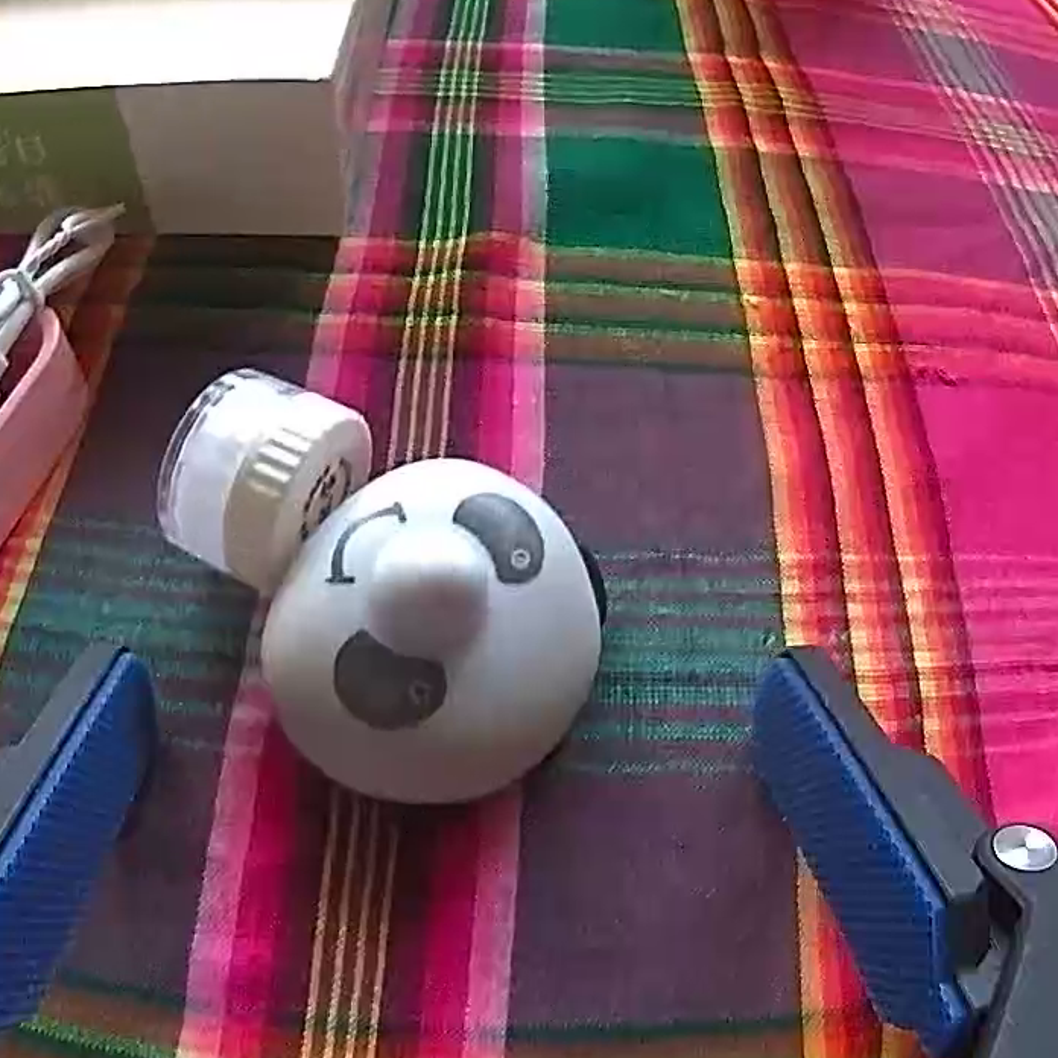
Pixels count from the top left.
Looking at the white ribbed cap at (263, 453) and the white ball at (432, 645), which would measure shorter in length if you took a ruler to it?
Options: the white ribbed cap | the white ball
the white ribbed cap

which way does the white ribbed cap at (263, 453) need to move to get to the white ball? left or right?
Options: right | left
right

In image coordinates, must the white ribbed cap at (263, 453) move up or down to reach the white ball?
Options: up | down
down

